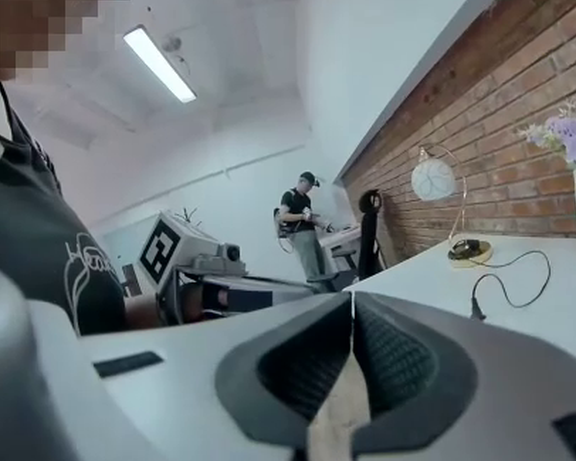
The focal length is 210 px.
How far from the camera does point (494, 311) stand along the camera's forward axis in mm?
299

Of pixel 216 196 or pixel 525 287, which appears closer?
pixel 525 287

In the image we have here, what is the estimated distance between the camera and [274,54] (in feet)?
7.455

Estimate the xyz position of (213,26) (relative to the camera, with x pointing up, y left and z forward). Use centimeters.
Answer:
(201.3, 93.8, 166.6)

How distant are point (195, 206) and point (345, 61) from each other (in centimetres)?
290.9

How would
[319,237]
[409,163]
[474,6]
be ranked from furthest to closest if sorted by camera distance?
[319,237]
[409,163]
[474,6]

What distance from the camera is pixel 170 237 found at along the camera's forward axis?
21.5cm

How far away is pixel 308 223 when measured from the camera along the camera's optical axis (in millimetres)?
2876

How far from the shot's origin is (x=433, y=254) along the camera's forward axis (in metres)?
0.739

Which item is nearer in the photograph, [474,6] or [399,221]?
[474,6]

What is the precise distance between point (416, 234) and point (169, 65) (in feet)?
8.982

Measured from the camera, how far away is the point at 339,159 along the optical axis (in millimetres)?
2025

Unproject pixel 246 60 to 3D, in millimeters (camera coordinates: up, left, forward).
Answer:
(2106, 669, 2285)

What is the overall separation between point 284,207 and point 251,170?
2.761ft

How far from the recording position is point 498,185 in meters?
0.479

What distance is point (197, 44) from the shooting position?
187.0 cm

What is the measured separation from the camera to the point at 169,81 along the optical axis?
6.523ft

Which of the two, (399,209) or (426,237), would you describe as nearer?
(426,237)

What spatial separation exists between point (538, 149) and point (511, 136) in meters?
0.097

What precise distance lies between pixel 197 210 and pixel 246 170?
933 mm

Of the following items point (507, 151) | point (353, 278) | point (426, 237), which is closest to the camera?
point (507, 151)

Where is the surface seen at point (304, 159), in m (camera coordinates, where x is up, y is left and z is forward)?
(1.050, -0.214, 3.094)

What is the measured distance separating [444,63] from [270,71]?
282.3 centimetres
